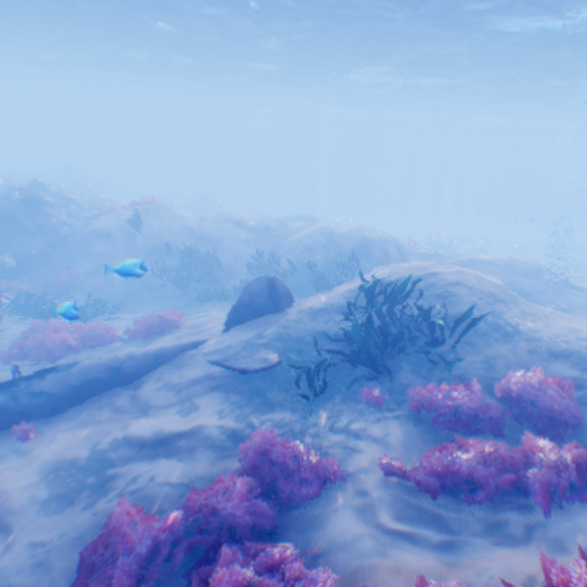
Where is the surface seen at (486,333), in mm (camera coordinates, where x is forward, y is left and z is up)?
(9769, -3797, -774)

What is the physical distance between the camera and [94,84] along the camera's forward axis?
5722 cm

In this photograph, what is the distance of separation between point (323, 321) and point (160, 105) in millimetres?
69476

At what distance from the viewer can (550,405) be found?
7742 mm

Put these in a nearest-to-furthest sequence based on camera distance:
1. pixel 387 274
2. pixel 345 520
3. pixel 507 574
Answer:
pixel 507 574
pixel 345 520
pixel 387 274

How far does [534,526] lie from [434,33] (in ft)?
86.2

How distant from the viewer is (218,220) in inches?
912

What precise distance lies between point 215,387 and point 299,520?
11.9 feet

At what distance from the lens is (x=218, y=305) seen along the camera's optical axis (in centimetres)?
1722

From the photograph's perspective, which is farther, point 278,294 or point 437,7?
point 437,7

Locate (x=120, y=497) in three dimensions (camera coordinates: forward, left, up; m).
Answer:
(7.57, 2.41, -2.89)

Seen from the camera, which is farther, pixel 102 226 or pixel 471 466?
pixel 102 226

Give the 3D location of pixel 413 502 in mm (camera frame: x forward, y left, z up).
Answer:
(6422, -1546, -2649)

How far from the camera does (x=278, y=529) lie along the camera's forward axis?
6.35 meters

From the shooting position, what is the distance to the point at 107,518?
730cm

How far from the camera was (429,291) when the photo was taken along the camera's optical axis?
1086 centimetres

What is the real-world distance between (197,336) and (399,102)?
45512mm

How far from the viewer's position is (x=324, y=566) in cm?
544

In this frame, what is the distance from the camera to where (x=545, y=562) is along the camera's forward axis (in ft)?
15.9

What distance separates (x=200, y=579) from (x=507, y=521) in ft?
11.8

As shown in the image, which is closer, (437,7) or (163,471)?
(163,471)

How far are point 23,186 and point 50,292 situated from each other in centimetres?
484

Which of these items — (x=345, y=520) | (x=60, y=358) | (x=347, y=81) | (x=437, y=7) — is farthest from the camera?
(x=347, y=81)
